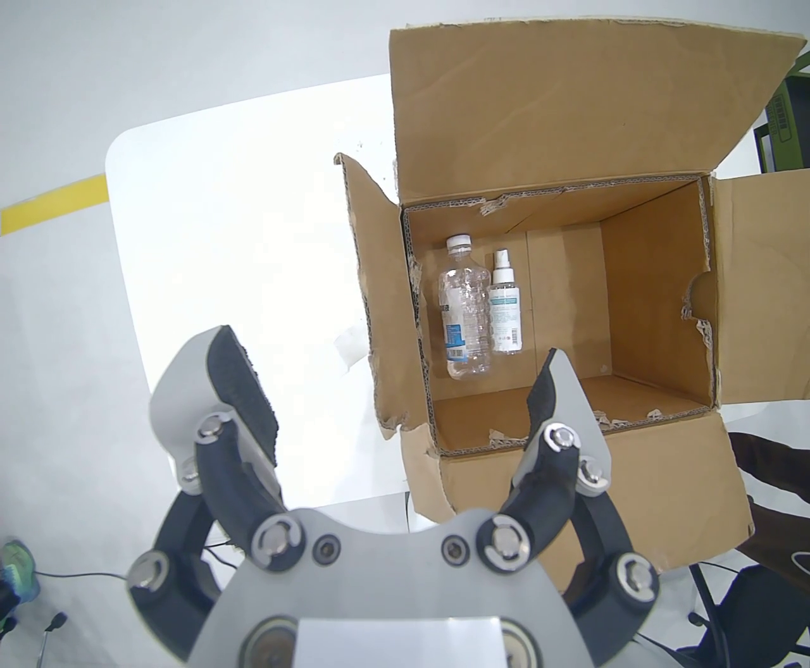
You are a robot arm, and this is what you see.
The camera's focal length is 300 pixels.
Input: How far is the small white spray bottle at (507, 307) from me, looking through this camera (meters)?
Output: ~0.39 m
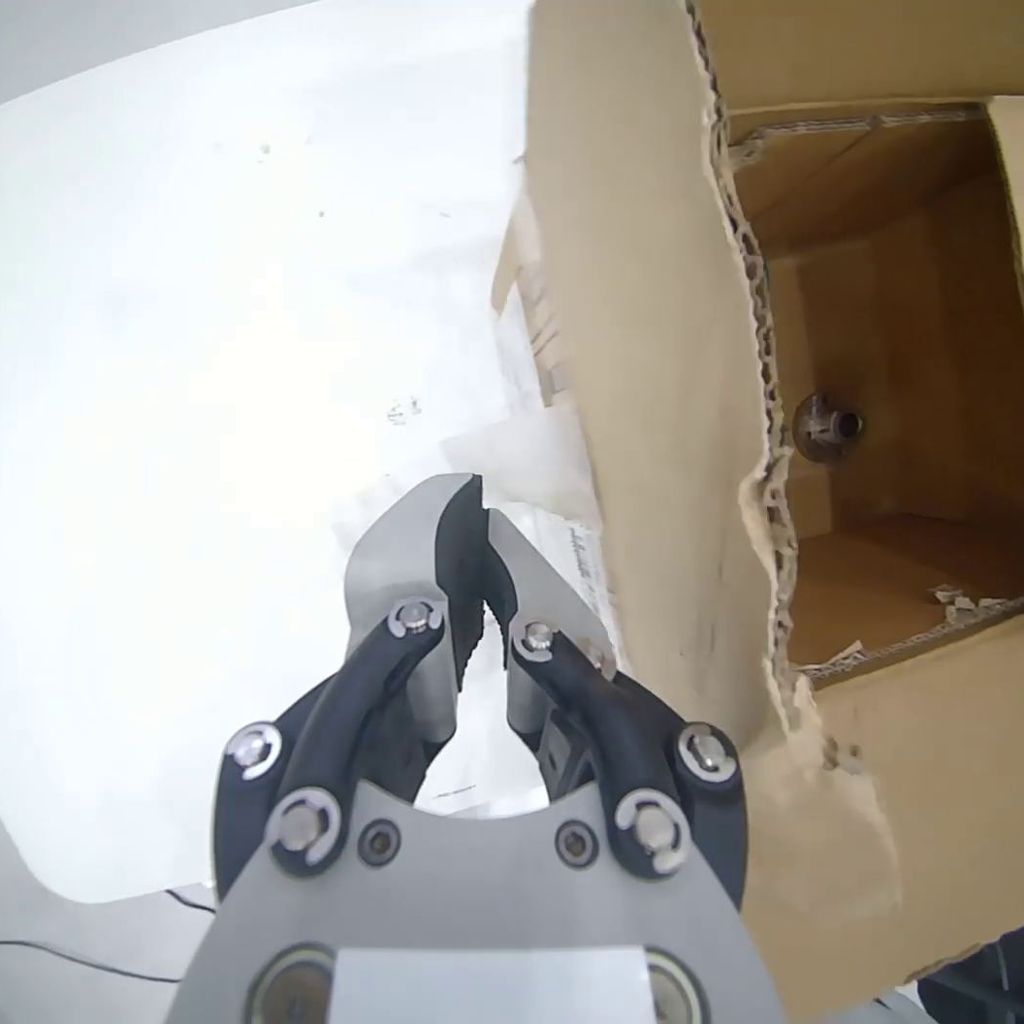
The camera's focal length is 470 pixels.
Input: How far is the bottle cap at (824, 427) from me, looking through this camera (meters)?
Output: ~0.33 m
